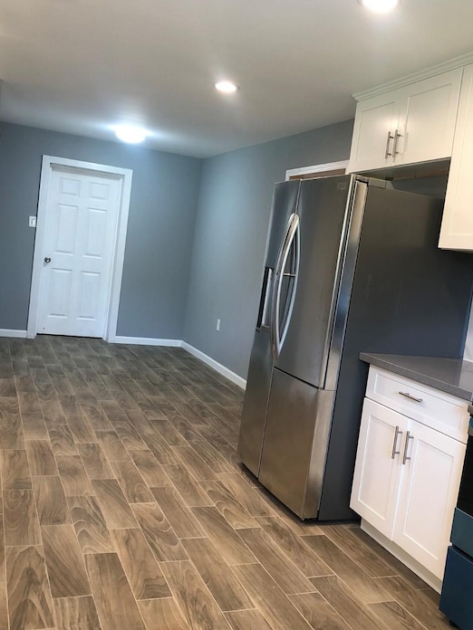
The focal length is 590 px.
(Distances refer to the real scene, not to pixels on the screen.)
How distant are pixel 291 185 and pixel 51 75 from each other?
2.04m

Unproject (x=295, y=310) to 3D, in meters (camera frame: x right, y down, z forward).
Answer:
(0.31, -0.02, 3.08)

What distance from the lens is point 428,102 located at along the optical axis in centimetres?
297

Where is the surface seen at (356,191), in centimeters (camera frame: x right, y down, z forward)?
(56, -58, 276)

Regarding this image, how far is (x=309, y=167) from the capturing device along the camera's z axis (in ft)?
15.7

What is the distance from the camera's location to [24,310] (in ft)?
22.0

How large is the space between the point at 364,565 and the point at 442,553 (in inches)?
15.9

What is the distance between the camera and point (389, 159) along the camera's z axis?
126 inches

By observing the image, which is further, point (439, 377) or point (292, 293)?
point (292, 293)

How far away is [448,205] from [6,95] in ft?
12.5

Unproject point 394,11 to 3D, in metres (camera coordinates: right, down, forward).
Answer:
(0.64, -1.24, 2.42)

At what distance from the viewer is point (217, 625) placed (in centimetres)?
205

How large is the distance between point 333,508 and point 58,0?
9.07ft

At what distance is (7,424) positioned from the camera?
3.83 meters

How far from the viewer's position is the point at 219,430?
13.9ft

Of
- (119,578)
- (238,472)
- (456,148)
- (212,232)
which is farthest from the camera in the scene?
(212,232)

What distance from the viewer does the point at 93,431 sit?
3.92 meters

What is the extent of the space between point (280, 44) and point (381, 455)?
206 centimetres

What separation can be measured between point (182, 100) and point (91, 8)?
1.59m

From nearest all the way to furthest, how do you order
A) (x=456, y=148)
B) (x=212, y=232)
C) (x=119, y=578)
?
(x=119, y=578) → (x=456, y=148) → (x=212, y=232)

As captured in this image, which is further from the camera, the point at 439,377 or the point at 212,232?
the point at 212,232

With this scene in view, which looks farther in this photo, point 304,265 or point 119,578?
point 304,265

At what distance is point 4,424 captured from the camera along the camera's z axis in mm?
3841
